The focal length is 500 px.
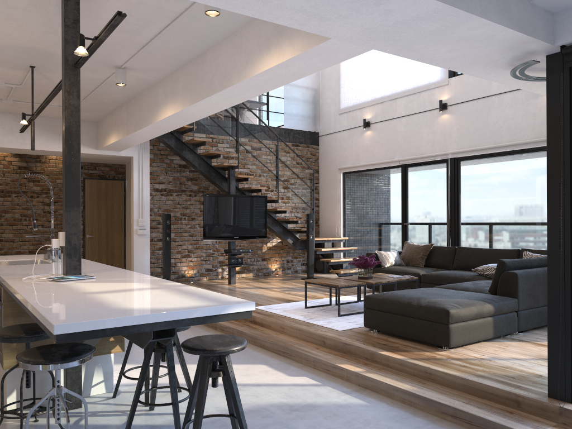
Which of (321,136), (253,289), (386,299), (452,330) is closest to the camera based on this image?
(452,330)

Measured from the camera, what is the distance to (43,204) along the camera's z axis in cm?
907

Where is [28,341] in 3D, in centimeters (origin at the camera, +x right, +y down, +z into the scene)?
(-147, 68, 282)

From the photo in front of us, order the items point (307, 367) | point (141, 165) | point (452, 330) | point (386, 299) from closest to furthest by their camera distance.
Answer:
point (452, 330)
point (307, 367)
point (386, 299)
point (141, 165)

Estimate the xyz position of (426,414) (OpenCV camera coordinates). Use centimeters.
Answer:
(92, 126, 323)

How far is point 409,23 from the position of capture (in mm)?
2475

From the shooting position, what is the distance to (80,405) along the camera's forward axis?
3.37m

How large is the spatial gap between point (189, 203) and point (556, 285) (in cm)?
679

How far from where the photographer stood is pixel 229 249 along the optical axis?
26.7 ft

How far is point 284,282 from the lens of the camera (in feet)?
28.2

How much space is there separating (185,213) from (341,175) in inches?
126

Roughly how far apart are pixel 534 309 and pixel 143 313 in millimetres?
4090

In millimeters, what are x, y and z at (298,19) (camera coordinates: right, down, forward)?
(59, -992, 2428)

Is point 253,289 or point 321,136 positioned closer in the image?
point 253,289

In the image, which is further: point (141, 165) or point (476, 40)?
point (141, 165)

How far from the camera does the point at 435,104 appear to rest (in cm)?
801

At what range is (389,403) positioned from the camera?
343 cm

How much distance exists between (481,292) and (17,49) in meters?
5.01

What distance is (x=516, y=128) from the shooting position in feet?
22.6

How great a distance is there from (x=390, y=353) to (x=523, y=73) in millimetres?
2266

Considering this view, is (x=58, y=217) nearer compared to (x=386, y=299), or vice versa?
(x=386, y=299)

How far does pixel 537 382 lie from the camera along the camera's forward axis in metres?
3.25

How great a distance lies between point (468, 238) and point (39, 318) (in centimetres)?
680
